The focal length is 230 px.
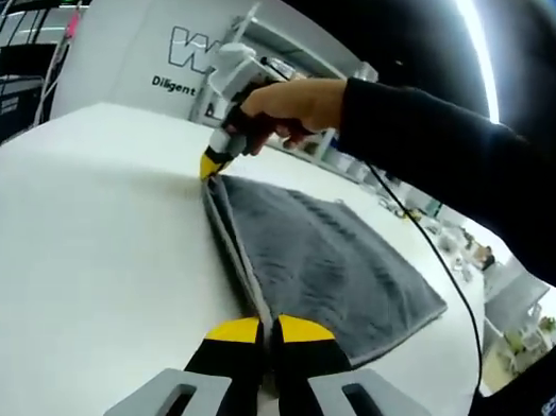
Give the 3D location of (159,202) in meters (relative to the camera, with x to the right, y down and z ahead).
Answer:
(-0.128, -0.007, 0.221)

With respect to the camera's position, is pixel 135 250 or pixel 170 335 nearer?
pixel 170 335

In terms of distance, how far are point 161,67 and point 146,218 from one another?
260.5 cm

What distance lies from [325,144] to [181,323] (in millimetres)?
2856

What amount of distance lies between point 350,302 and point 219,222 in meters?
0.142

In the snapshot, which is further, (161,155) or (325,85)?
(161,155)

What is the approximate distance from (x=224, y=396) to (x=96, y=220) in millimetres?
175

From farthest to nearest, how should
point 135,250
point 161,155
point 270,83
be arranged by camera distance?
1. point 161,155
2. point 270,83
3. point 135,250

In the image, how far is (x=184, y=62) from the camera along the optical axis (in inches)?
78.80

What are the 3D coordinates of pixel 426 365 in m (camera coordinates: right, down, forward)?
(0.155, 0.156, 0.148)

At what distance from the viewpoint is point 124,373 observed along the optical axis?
0.066 m

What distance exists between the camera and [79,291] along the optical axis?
86 millimetres

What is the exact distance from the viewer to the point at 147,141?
1.292 ft

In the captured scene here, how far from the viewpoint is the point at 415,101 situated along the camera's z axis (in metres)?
0.159

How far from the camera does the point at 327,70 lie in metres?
2.305

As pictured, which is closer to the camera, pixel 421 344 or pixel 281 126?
pixel 421 344

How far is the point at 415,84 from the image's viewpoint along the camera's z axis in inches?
114.28

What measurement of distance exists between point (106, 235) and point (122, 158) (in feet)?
0.623

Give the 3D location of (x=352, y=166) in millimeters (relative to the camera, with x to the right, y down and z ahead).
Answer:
(1206, -683, 3476)

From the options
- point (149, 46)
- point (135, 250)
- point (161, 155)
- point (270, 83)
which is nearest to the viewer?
point (135, 250)

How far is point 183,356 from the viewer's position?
0.305 ft

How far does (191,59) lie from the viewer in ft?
6.658

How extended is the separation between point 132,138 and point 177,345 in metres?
0.431
